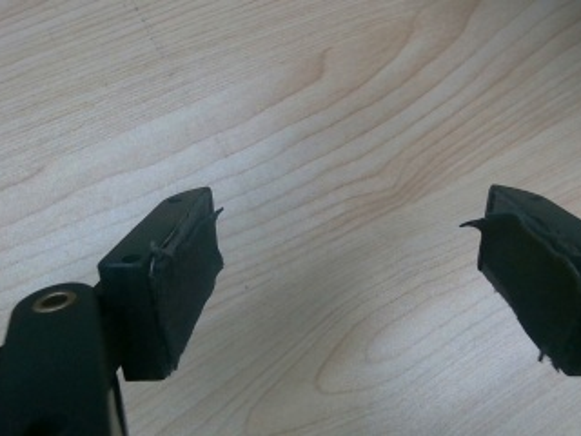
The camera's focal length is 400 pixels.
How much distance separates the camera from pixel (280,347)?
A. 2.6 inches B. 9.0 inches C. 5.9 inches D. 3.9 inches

C

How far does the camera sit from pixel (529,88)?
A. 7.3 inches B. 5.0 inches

A

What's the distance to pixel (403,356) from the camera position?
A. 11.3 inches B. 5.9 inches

B

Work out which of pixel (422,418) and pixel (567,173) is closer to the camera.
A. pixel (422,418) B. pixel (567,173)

A

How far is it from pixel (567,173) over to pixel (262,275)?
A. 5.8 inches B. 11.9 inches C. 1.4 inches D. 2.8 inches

A

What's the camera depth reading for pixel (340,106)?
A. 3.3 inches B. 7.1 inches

B

